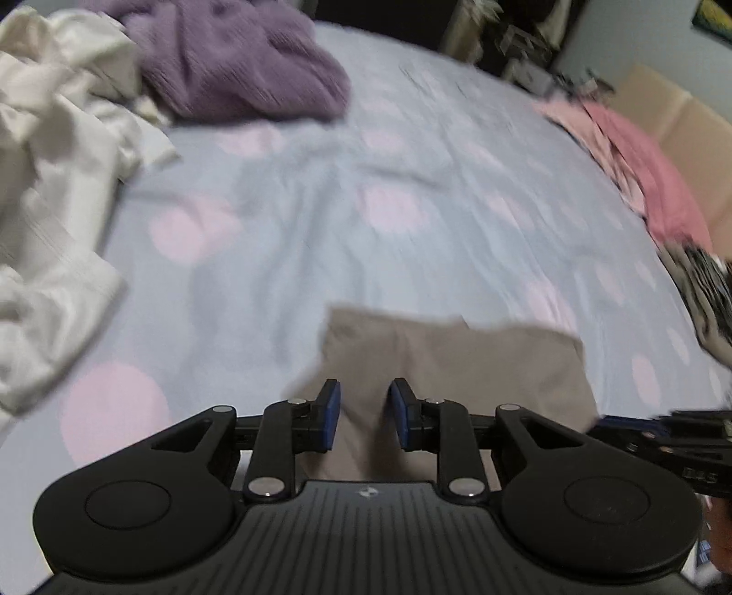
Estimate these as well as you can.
I want to know how far the spot at pixel (218, 272) is from the camera. Tell me briefly.
Answer:
Around 22.0 cm.
What's the z-distance of the spot at pixel (621, 190) from the camera? Tell me briefly.
Answer:
Around 79.0 cm.
Looking at this photo, is the spot at pixel (496, 173) or the spot at pixel (327, 346) farther from where the picture was taken? Answer in a sentence.
Answer:
I'd go with the spot at pixel (496, 173).
What's the distance from my viewpoint to the spot at pixel (455, 561)? Tell me briefly.
Answer:
Approximately 4.2 cm.
Please determine how far apart the spot at pixel (621, 190) and the spot at pixel (218, 272) are. Tell me briefly.
Answer:
110.0 cm or so.
Estimate the camera's range to the spot at pixel (86, 199). Tell me briefly.
Answer:
Somewhere near 18.1 cm.
How far from the spot at pixel (496, 173) is the spot at pixel (327, 346)? Tell me briefly.
Answer:
Close to 41.2 cm.
